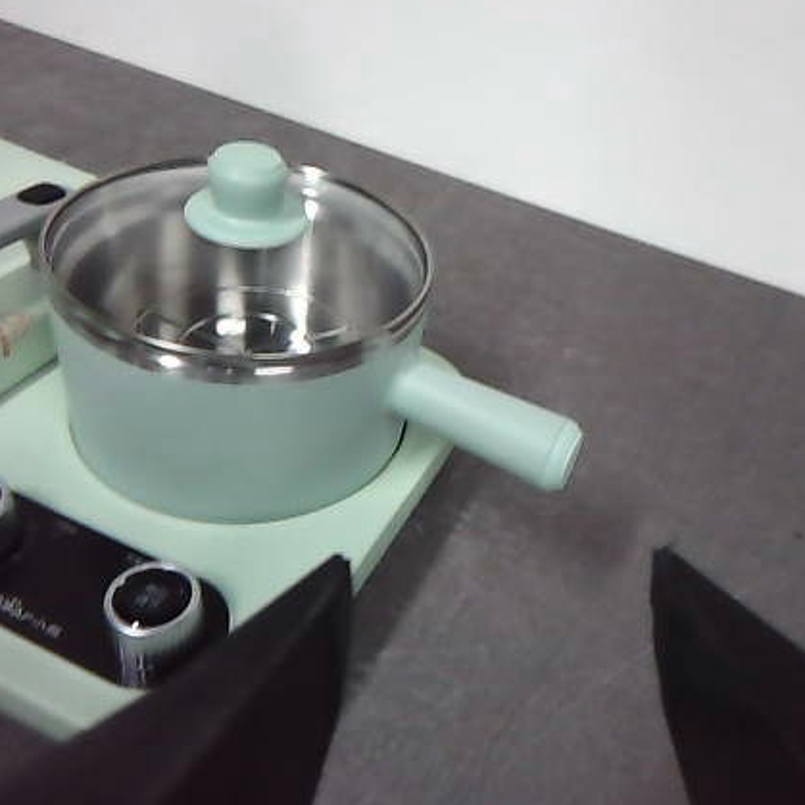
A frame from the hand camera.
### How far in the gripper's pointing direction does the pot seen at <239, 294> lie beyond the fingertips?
Around 28.7 centimetres.

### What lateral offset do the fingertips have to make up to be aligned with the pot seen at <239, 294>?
Left by 12.2 centimetres.

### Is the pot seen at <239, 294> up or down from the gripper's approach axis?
Down.

